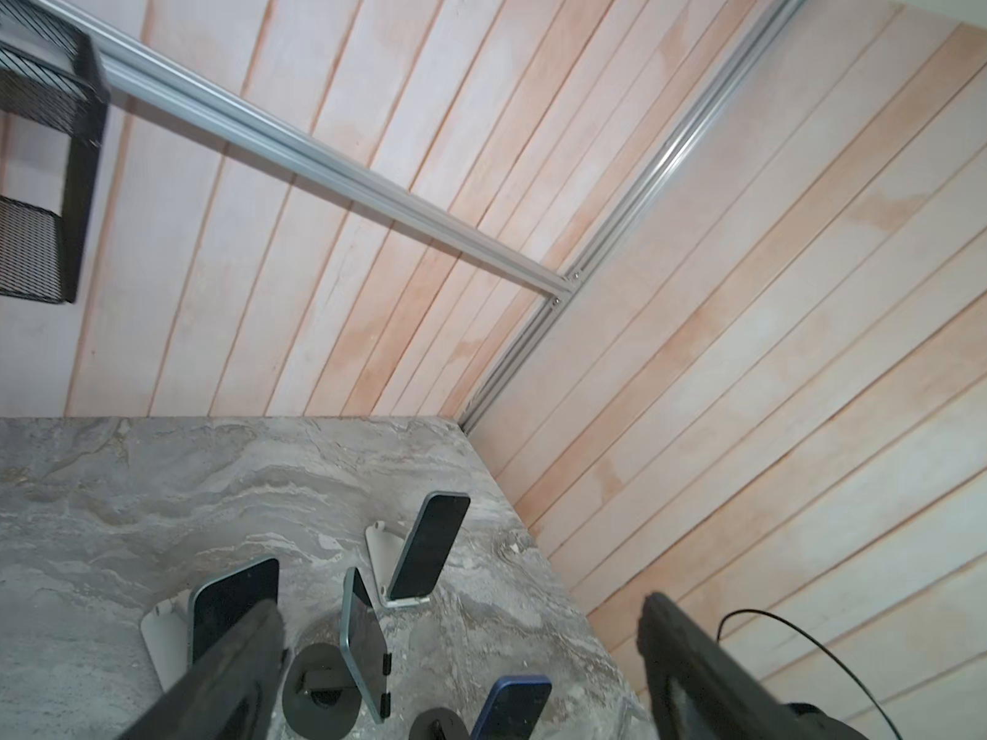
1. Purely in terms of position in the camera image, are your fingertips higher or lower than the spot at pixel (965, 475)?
Lower
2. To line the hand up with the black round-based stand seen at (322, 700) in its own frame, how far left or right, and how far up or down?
Left by 13.8 centimetres, down by 37.1 centimetres
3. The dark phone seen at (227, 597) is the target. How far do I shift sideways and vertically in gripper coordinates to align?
Left by 18.1 centimetres, down by 20.1 centimetres
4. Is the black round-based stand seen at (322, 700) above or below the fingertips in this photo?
Below
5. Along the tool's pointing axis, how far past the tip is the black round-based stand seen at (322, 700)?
About 18.1 centimetres
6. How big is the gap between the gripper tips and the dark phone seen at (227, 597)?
About 31.6 centimetres
